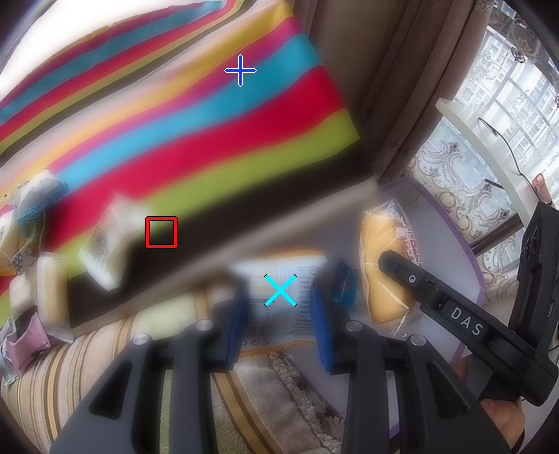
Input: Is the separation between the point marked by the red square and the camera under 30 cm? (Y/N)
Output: Y.
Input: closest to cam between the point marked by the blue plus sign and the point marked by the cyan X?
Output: The point marked by the cyan X.
